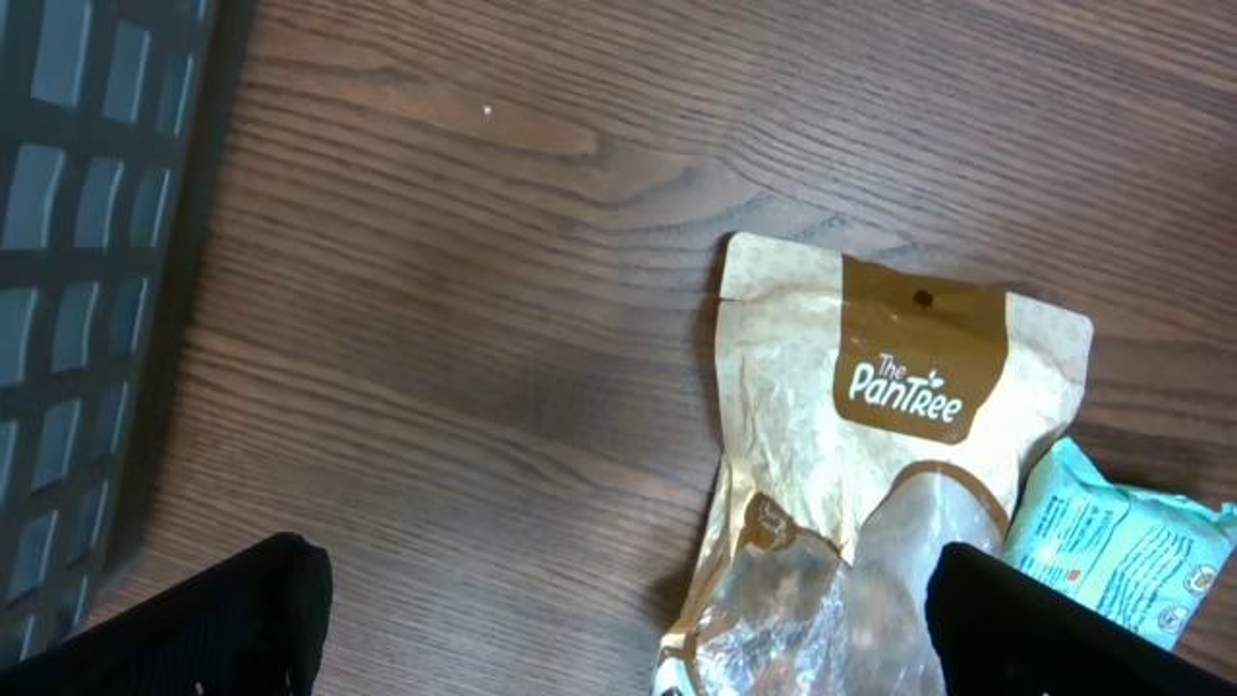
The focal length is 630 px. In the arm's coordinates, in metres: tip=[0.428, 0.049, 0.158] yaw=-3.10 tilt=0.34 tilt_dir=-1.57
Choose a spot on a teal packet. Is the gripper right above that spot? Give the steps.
Teal packet: at (1123, 544)
Going straight down, the gripper lands at: (613, 385)
Offset right in the image ≈ 0.197 m
Offset up in the image ≈ -0.056 m
Image right, in the arm's axes = (cos(yaw), sin(yaw)) = (cos(-3.10), sin(-3.10)) = (-0.999, -0.042)
Image up, in the arm's axes = (-sin(yaw), cos(yaw)) = (0.042, -0.999)
Move = offset right × image right + offset up × image up = 0.197 × (-0.999, -0.042) + (-0.056) × (0.042, -0.999) = (-0.199, 0.048) m
Target = tip + move = (0.428, 0.049) + (-0.199, 0.048) = (0.229, 0.097) m
Length of the move = √((-0.199)² + 0.048²) = 0.205 m
Lined up (within 0.02 m)? 0.205 ≥ 0.02, so no
